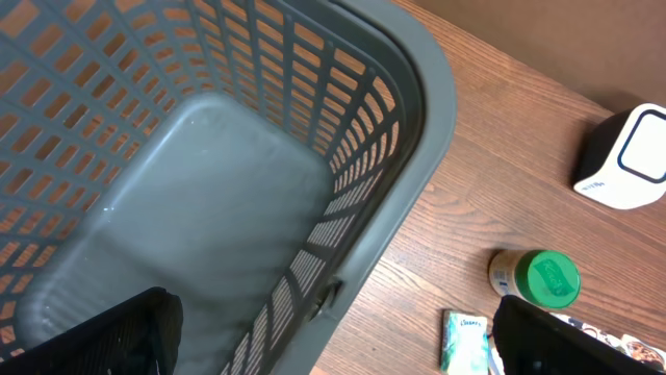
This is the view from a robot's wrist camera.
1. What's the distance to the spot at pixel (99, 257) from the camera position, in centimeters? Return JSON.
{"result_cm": 39.3}
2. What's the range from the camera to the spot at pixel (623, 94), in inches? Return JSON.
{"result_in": 19.9}
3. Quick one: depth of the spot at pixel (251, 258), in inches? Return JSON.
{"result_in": 16.2}
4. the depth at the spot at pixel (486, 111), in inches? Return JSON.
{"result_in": 20.1}
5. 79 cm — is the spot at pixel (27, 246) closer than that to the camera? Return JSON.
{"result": true}
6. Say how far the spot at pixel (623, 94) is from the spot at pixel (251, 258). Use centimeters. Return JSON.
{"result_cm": 59.1}
